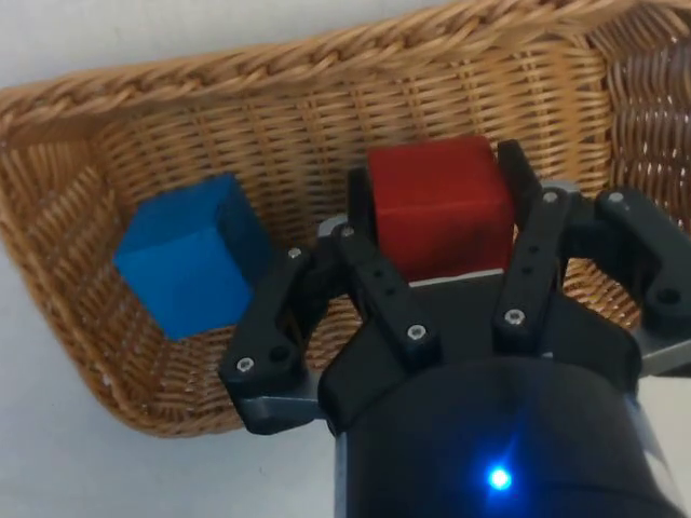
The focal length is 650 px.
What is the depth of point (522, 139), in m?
0.307
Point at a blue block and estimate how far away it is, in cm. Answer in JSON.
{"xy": [192, 254], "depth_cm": 27.6}
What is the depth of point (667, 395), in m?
0.435
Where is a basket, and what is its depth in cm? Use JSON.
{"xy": [584, 80], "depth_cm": 29.1}
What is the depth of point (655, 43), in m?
0.258
